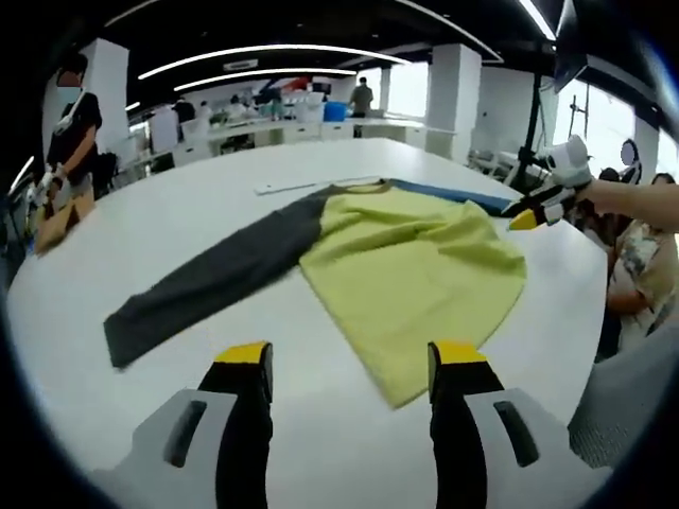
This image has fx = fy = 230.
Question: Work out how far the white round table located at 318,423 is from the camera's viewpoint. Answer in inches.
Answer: I'd estimate 4.8 inches.

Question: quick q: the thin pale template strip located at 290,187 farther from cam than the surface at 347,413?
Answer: yes

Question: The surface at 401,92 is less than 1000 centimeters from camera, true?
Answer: yes

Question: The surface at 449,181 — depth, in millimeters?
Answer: Its depth is about 546 millimeters.

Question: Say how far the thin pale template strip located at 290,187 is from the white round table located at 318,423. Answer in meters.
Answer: That's roughly 0.430 meters.

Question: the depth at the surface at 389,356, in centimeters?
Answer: It's about 16.4 centimeters away.

